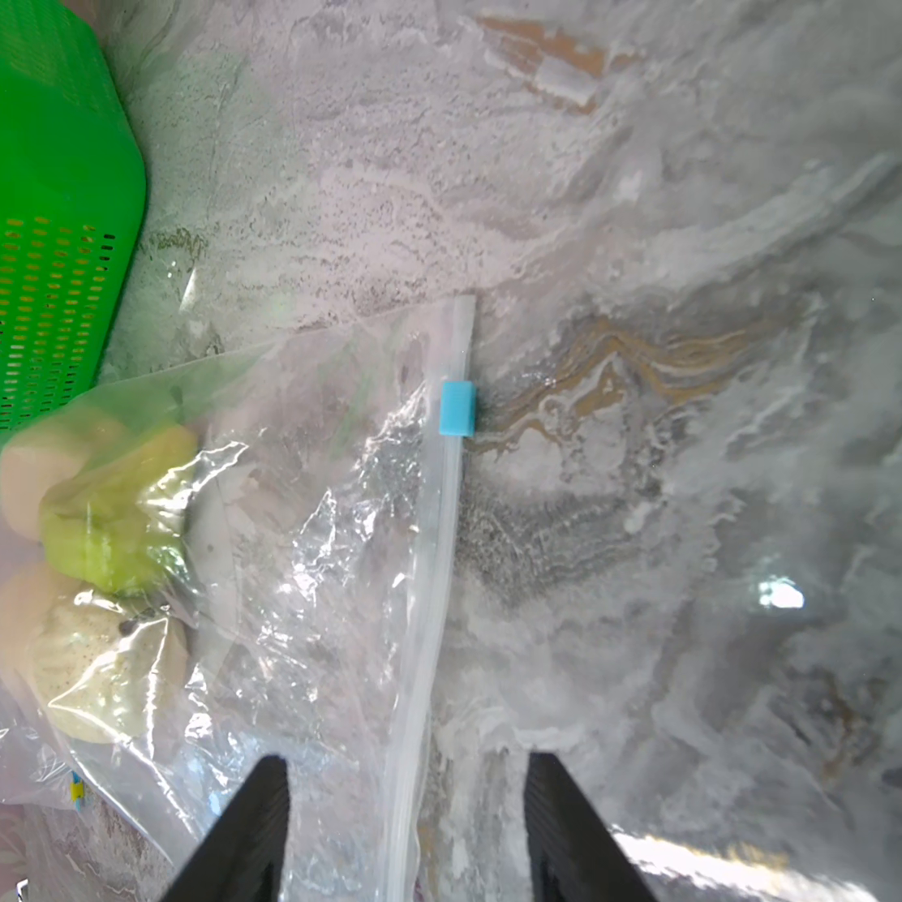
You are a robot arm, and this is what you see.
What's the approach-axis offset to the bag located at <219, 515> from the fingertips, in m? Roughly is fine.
around 0.17 metres
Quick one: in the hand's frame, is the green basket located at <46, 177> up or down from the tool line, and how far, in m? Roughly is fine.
0.09 metres up
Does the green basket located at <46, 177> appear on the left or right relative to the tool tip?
left
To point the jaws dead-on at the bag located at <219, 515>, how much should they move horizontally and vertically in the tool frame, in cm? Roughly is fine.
9 centimetres to the left / 5 centimetres down
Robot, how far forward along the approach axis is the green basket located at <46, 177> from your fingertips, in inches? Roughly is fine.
around 10 inches
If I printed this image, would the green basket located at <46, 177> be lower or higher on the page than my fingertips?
higher
